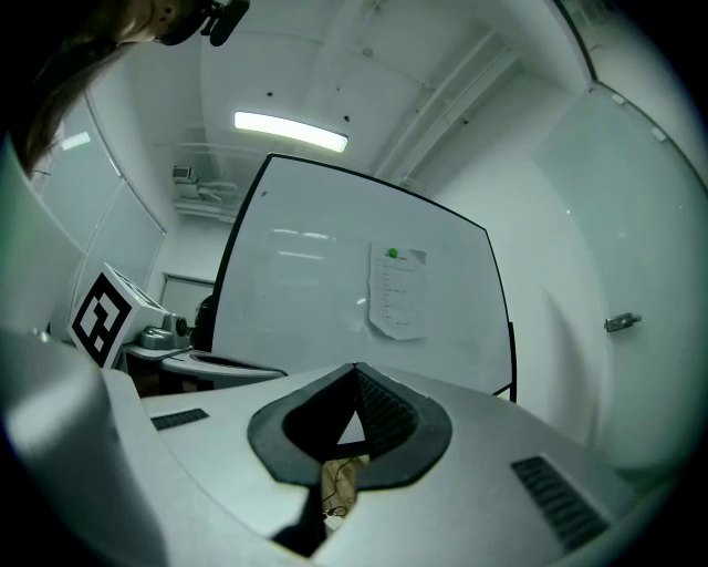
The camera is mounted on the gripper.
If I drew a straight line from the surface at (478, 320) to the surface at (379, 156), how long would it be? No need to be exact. 2.69 m.
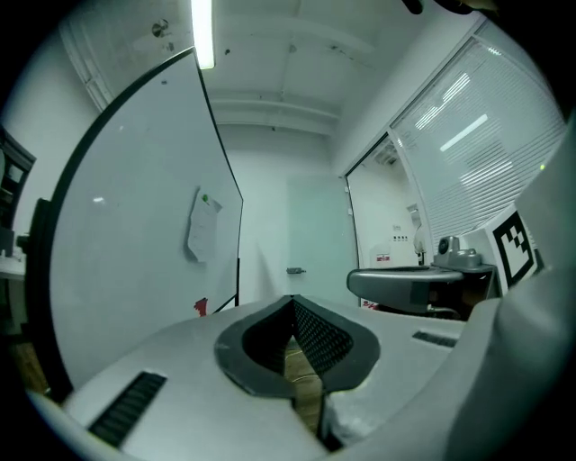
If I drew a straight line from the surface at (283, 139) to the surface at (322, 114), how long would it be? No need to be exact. 0.84 m.
